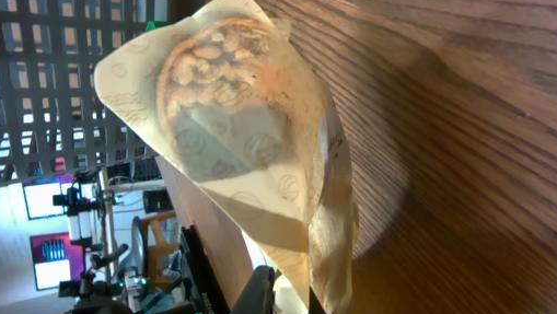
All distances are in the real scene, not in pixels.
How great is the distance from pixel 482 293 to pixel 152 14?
0.387 meters

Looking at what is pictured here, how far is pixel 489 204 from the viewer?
14.2cm

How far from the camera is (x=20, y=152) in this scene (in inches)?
14.31

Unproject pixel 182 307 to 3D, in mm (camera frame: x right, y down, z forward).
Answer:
(-116, 183, 431)

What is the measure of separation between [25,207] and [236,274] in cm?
376.7

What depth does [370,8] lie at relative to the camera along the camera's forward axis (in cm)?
19.0

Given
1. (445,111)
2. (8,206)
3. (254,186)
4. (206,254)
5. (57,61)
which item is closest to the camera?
(254,186)

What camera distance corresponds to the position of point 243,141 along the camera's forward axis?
9.3 cm

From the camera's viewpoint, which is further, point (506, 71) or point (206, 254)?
point (206, 254)

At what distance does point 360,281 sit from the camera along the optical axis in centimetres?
21.4

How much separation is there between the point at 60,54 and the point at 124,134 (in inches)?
4.30

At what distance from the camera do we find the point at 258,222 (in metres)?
0.089

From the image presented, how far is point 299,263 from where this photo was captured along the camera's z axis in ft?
0.283

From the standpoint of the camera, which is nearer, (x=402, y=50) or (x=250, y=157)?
(x=250, y=157)

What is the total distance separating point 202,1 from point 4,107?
0.231 m

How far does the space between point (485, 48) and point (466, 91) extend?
0.018m

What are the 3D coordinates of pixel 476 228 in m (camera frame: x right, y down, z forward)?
(0.083, 0.030, 0.148)

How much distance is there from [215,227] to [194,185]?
0.095 m

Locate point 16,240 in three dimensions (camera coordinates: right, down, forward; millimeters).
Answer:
(-2477, 788, 3374)

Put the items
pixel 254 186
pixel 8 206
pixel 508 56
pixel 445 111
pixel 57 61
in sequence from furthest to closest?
pixel 8 206 > pixel 57 61 > pixel 445 111 > pixel 508 56 > pixel 254 186

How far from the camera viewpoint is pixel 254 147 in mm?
93

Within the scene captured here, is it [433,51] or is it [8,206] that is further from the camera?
[8,206]

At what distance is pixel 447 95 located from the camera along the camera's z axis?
15.4 centimetres
